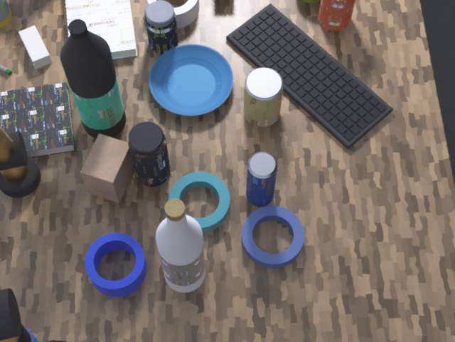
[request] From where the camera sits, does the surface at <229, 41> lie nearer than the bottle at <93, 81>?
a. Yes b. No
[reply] b
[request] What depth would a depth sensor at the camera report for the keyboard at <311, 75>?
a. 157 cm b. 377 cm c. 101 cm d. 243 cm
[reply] a
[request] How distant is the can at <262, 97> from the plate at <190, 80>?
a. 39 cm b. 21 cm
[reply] b
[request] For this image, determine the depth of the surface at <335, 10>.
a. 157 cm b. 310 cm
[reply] a
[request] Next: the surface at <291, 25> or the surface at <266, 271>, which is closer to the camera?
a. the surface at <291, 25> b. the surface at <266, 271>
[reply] b
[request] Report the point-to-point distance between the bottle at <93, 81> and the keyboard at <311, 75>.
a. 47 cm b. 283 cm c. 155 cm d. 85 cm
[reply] a
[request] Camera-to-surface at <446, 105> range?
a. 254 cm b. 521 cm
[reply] a
